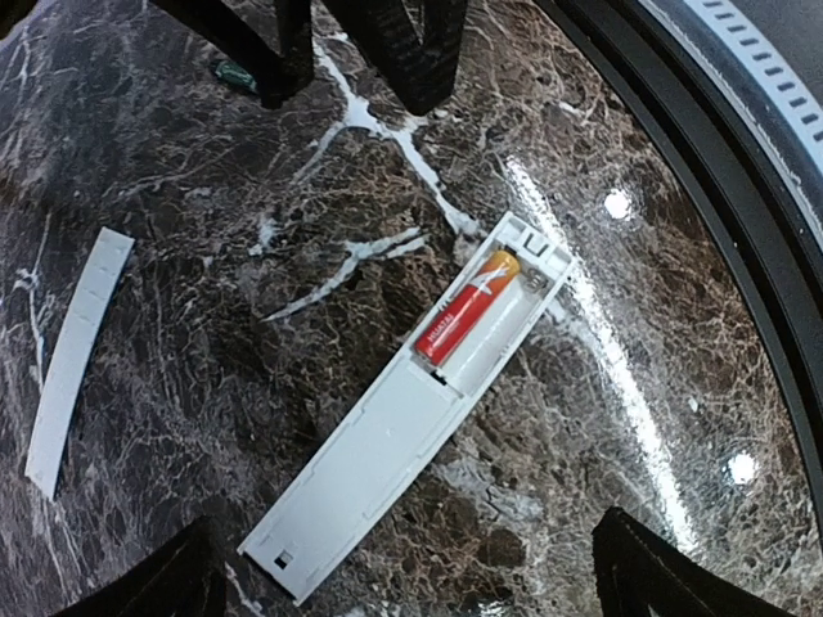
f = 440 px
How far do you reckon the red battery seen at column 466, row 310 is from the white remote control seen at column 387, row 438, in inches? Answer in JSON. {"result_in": 1.8}
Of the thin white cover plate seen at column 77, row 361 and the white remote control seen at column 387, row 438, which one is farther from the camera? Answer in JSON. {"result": "thin white cover plate"}
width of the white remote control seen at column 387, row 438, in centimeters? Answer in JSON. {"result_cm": 2.9}
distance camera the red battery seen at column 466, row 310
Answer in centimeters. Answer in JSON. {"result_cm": 13.5}
